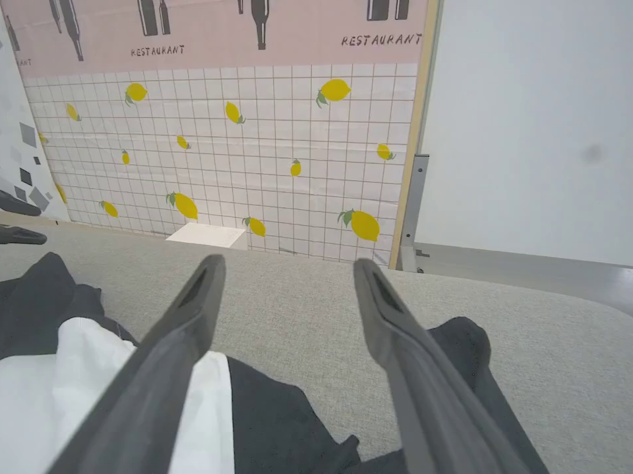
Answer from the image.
[INFO] estimated depth of the surface at 547,287 (millimeters): 1083
[INFO] the surface at 419,207 or the surface at 362,419 nearer camera: surface at 362,419
[INFO] the surface at 109,112 distance to camera (millimeters): 967
[INFO] camera-to-surface at 341,105 distance (millimeters): 828
[INFO] the surface at 189,149 camera depth (millimeters): 968
